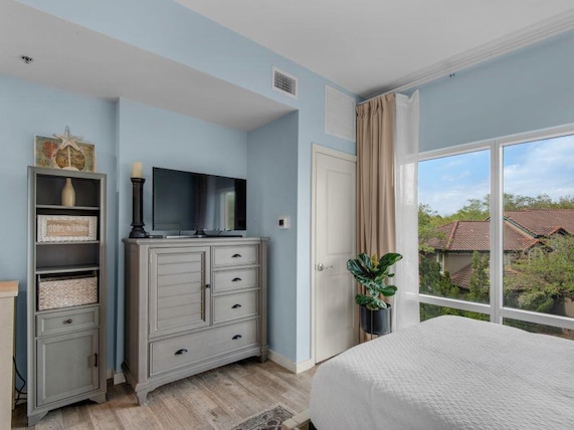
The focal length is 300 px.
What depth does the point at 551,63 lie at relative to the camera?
2352 mm

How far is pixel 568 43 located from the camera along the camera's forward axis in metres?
2.29

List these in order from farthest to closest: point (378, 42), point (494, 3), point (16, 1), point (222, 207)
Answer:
point (222, 207), point (378, 42), point (494, 3), point (16, 1)

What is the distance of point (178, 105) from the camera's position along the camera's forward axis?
266 centimetres

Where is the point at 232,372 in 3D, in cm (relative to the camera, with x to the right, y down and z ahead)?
(-49, 142, 266)

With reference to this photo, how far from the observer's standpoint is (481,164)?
2794mm

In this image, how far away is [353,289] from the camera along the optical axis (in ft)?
10.7

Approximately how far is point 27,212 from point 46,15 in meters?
1.24

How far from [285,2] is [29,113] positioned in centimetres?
207

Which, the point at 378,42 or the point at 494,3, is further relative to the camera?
the point at 378,42

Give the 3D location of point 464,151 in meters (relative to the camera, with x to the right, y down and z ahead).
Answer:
(1.64, -0.59, 2.84)

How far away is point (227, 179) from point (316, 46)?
1414 millimetres

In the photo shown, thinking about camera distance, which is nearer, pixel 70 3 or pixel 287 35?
pixel 70 3

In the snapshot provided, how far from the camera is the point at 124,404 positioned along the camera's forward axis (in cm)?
212

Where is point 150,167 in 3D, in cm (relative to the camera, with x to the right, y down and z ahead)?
(-125, -44, 266)

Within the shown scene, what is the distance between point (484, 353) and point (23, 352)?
118 inches

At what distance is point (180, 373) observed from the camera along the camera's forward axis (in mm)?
2316

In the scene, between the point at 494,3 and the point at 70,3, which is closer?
the point at 70,3

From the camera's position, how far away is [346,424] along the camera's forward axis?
1.23 meters

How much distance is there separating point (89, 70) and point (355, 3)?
6.23ft

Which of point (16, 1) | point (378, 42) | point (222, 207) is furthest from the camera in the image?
point (222, 207)

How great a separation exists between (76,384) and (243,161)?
244cm

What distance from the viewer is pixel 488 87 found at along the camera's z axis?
2646 mm
